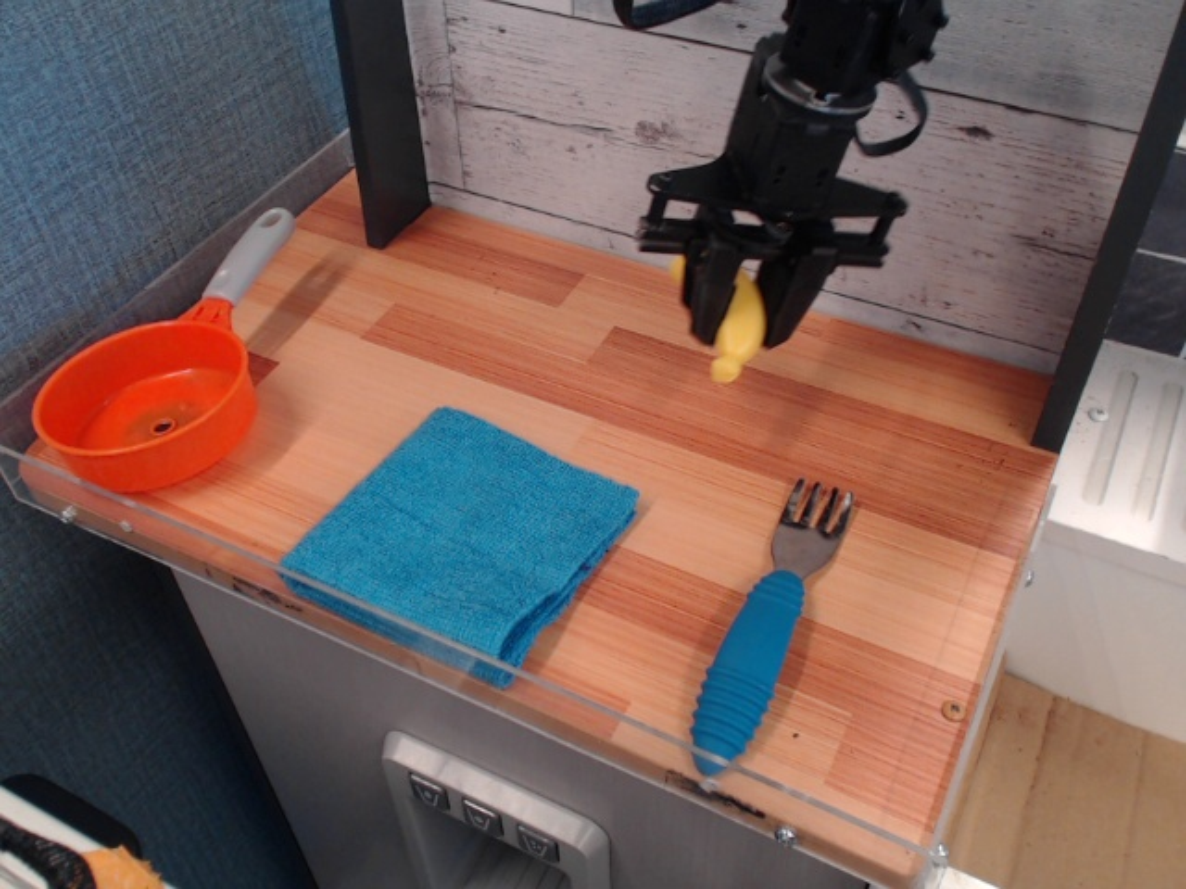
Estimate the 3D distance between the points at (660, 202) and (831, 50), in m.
0.080
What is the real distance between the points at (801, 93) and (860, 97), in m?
0.023
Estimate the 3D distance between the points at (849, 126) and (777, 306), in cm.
8.3
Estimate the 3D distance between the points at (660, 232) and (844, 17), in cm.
9.9
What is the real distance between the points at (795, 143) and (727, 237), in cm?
4.3
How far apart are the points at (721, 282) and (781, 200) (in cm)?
3.8
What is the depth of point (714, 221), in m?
0.420
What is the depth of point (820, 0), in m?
0.367
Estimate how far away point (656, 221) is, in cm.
41.9
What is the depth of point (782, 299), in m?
0.447
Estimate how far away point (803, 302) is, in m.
0.443
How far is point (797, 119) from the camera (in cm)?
38.8
